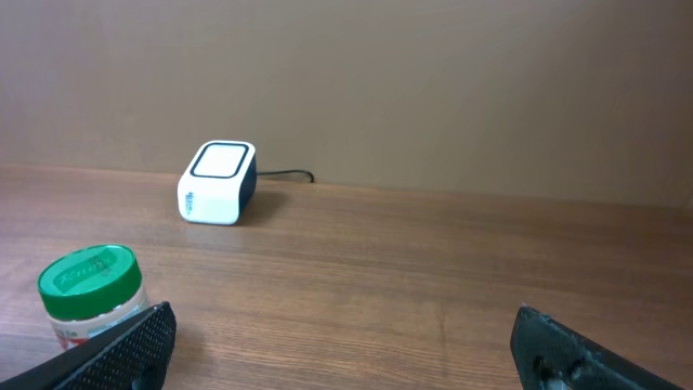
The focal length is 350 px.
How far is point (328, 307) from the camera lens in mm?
360

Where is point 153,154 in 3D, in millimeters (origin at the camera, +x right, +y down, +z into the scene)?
(-357, -74, 656)

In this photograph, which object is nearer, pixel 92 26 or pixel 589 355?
pixel 589 355

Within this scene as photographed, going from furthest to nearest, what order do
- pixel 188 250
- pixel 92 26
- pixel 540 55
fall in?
pixel 92 26 → pixel 540 55 → pixel 188 250

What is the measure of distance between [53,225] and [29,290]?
0.501ft

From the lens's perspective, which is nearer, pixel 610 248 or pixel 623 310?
pixel 623 310

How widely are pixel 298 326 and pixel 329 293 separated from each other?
5.5cm

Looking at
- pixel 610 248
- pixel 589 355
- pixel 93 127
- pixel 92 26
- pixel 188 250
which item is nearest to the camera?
pixel 589 355

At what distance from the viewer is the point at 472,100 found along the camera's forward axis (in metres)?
0.56

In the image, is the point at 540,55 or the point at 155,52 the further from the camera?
the point at 155,52

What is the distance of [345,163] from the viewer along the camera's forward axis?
625 mm

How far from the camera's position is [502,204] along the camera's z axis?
0.59 metres

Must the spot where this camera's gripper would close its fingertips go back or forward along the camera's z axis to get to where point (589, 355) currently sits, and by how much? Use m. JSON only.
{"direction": "back", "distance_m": 0.028}

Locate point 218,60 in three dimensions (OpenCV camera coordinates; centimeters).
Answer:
(-20.4, -21.7, 57.0)

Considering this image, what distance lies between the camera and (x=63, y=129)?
0.65 metres

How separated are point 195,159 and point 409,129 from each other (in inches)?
13.48

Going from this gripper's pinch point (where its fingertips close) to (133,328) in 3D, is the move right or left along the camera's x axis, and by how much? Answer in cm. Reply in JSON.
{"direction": "left", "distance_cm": 4.6}

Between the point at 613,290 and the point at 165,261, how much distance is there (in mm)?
522

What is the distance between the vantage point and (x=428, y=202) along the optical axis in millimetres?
587

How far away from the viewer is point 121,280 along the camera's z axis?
265mm

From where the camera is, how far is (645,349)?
12.72 inches

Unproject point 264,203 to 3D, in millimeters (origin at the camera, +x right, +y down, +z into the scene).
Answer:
(-126, 15, 566)

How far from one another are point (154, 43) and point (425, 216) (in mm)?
517

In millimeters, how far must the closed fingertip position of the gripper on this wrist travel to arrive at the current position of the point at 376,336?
255

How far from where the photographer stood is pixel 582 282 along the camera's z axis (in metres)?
0.41

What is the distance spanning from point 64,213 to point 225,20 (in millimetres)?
380

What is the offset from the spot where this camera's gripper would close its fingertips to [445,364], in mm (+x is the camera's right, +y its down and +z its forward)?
(88, 113, 207)
